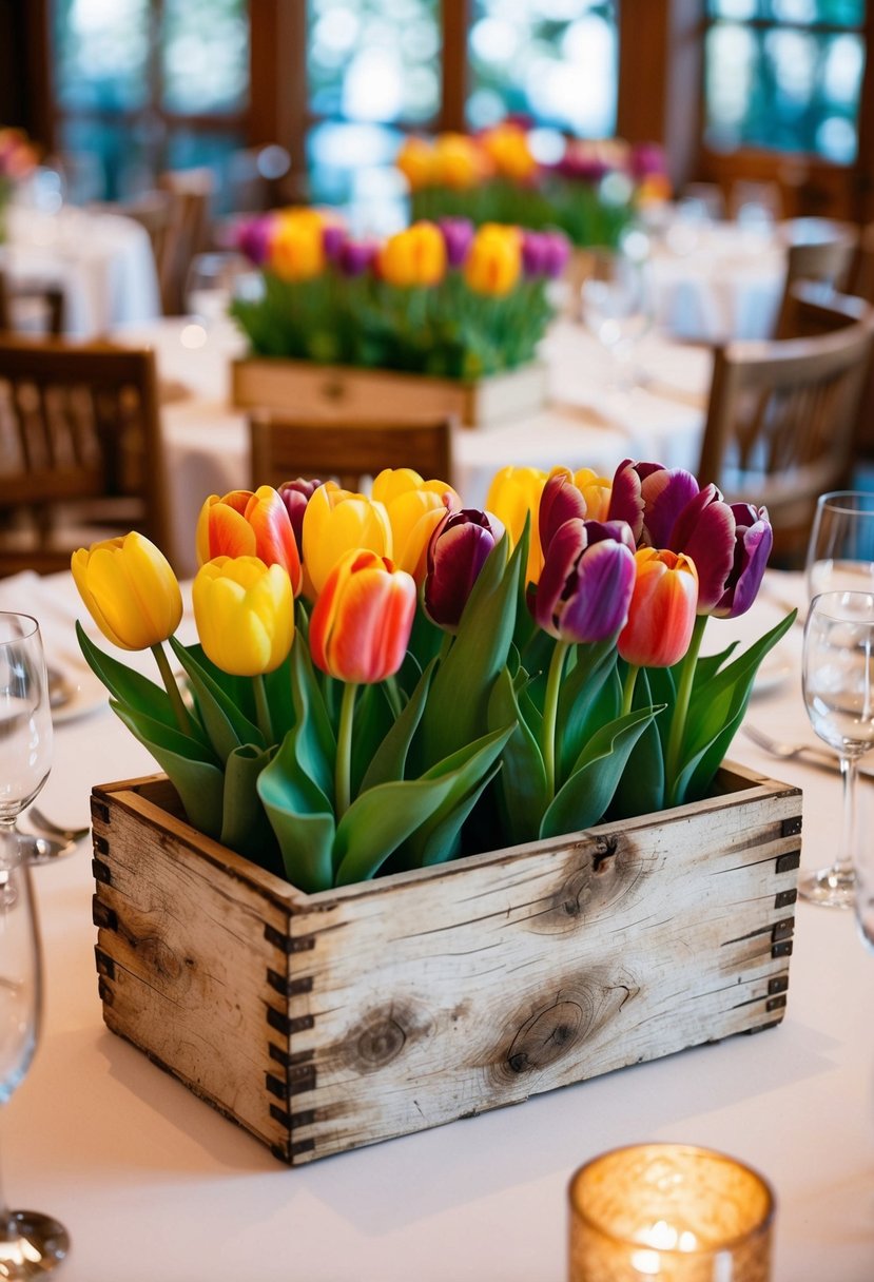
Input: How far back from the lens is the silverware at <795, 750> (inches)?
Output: 61.0 inches
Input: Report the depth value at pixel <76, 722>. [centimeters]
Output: 159.9 centimeters
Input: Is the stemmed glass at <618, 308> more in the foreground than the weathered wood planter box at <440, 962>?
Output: no
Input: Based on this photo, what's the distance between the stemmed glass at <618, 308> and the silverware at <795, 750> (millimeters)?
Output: 1429 millimeters
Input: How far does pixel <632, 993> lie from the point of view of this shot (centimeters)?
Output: 116.7 centimeters
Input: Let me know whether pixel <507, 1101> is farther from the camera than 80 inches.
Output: no
